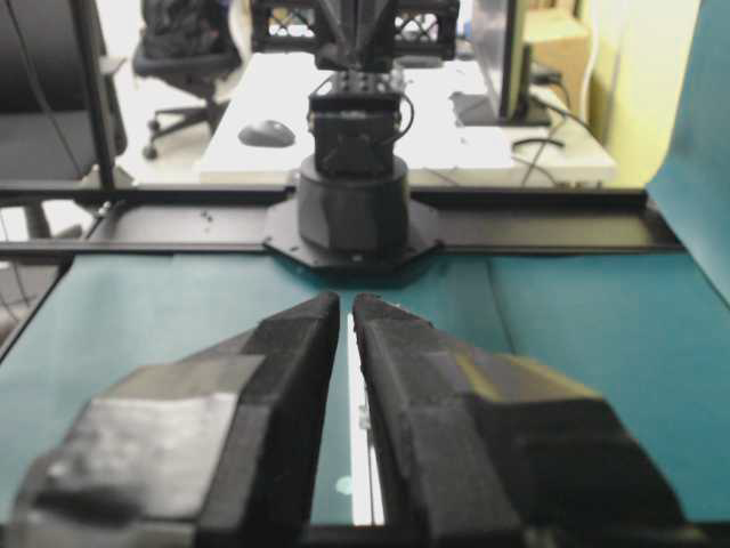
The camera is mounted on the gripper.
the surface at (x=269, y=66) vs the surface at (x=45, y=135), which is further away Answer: surface at (x=45, y=135)
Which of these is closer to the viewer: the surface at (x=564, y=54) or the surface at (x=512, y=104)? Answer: surface at (x=512, y=104)
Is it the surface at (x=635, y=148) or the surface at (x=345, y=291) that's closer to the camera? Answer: surface at (x=345, y=291)
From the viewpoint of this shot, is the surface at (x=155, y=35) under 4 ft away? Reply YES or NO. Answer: NO
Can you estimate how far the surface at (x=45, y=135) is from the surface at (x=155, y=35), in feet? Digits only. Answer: 2.9
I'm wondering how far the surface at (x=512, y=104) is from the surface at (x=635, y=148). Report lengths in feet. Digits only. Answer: 3.5
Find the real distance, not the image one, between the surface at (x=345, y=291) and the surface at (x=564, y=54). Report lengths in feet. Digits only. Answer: 5.7
